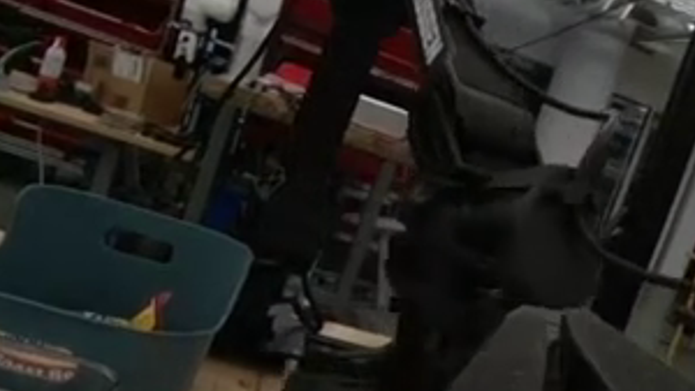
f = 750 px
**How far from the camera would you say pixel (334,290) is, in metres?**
roughly 2.541 metres

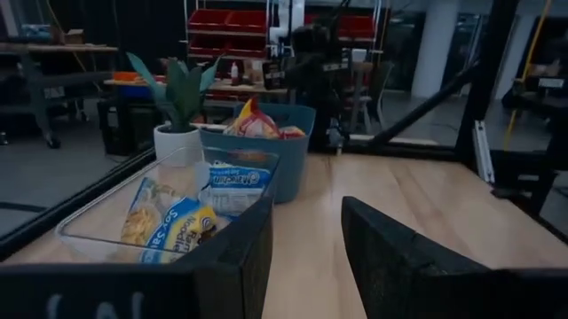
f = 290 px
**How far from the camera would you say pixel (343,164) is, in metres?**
roughly 0.656 metres

